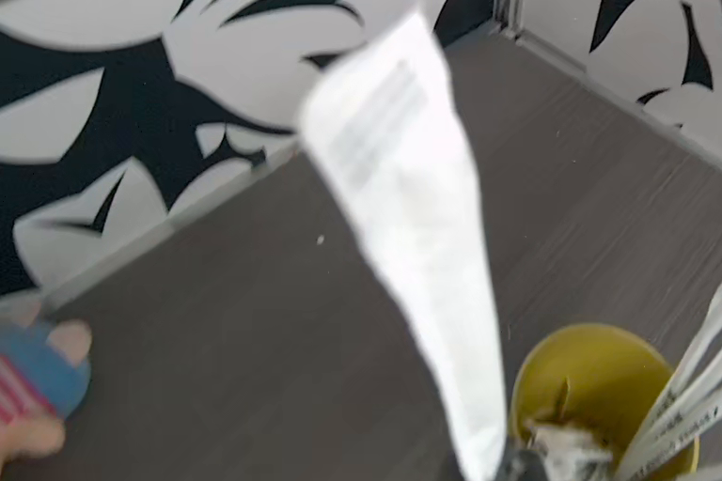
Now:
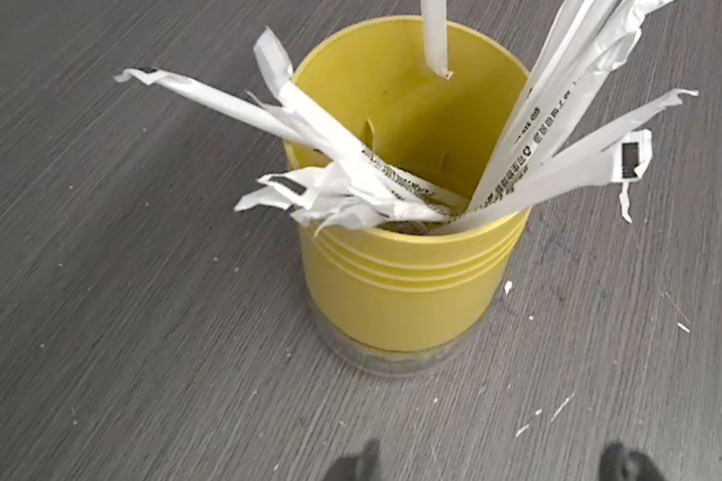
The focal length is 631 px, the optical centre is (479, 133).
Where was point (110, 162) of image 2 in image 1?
[387, 332]
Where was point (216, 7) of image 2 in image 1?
hidden
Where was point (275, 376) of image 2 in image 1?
out of view
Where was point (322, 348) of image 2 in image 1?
out of view
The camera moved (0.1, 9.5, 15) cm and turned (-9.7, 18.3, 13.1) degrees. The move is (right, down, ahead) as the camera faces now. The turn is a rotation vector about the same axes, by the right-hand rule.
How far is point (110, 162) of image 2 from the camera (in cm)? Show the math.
In image 1: (387, 332)
Lens distortion: small, but non-square pixels can throw off triangulation
Estimated depth: about 40.2 cm
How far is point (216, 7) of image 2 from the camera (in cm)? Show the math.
In image 1: hidden, so can't triangulate
Estimated depth: about 49.9 cm
